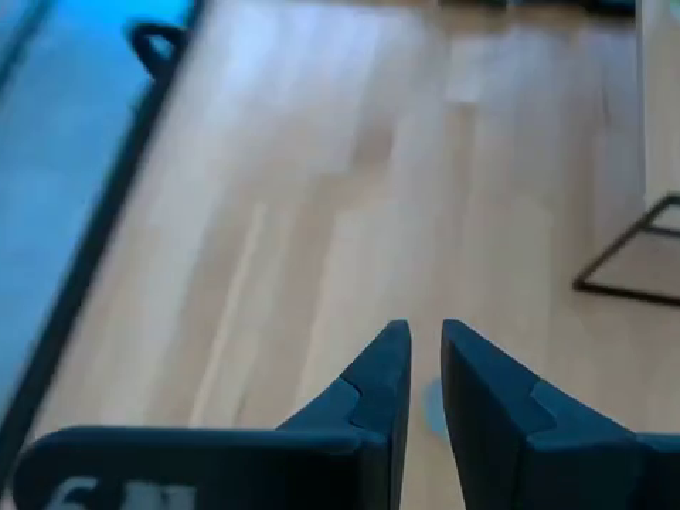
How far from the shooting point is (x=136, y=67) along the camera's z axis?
1.80 meters

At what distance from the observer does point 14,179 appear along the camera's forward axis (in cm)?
164.1

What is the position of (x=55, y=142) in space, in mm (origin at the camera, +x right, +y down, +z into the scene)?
(-991, -395, 1690)

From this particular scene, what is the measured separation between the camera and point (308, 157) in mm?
548

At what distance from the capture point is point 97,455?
1.45 inches

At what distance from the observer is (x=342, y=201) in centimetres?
52.2

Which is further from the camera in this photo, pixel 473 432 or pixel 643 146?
pixel 643 146

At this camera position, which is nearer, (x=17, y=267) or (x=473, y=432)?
(x=473, y=432)

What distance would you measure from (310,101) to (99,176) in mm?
1285

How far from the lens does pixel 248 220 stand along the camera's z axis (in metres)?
0.52

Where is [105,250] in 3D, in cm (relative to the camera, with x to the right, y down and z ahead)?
(-25.6, -0.5, 52.4)

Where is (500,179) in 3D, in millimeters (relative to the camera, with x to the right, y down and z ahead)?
(185, -87, 514)

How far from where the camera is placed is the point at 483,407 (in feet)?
0.23

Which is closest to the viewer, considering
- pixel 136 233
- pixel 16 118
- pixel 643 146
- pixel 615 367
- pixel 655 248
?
pixel 643 146

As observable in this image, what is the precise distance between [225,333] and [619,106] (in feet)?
1.75

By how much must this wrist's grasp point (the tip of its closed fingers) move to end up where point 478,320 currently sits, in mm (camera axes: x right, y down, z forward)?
(121, 46, 346)

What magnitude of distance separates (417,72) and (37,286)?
4.542 ft

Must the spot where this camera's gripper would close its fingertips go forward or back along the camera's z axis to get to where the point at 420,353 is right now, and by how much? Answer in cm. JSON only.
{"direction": "forward", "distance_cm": 34.0}

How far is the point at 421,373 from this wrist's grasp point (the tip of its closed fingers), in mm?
351

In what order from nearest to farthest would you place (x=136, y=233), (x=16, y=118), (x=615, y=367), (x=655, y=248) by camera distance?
(x=615, y=367) < (x=655, y=248) < (x=136, y=233) < (x=16, y=118)

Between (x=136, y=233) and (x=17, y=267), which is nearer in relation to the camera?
(x=136, y=233)

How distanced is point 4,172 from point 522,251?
5.912ft

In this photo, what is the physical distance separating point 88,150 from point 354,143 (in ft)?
4.71

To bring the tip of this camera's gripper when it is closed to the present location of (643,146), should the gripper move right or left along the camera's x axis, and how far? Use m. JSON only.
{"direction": "right", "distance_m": 0.227}

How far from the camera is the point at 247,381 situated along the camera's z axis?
0.45m

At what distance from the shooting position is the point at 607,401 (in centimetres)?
41.1

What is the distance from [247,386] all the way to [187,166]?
0.27 m
